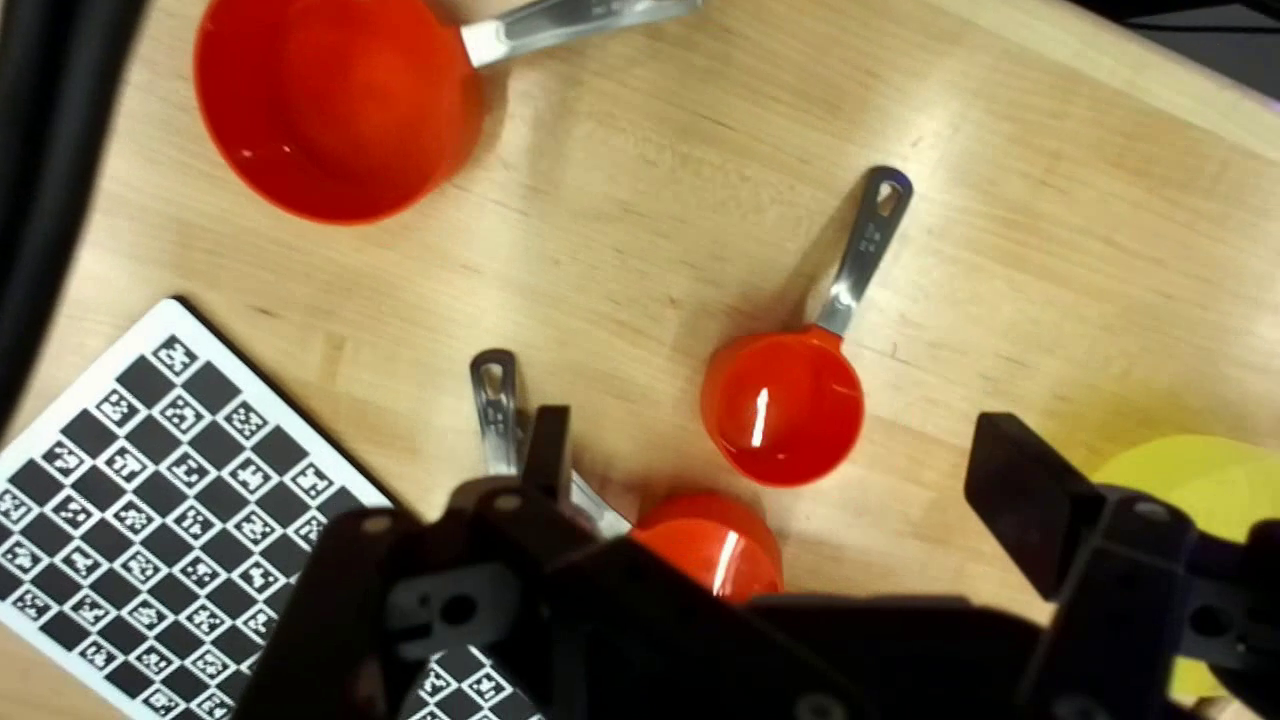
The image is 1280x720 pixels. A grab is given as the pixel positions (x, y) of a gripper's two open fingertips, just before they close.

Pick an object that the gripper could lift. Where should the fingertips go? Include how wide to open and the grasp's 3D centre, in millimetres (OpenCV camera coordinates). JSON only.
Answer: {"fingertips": [[699, 334], [867, 360]], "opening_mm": 74, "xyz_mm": [61, -6, 316]}

